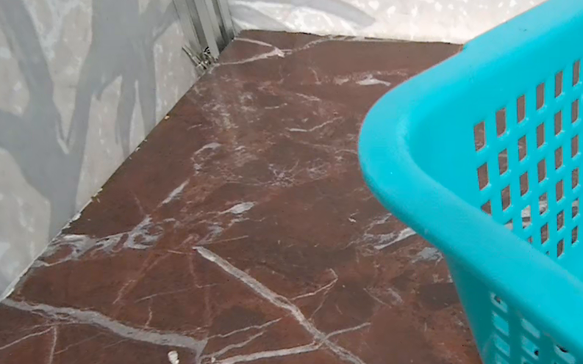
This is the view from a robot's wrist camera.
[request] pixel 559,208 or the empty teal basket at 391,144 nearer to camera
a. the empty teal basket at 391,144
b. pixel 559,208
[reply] a
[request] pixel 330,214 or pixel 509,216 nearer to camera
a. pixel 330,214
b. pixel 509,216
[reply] b
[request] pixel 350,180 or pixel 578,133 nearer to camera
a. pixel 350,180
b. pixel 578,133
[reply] b
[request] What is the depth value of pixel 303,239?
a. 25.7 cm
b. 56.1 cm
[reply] a
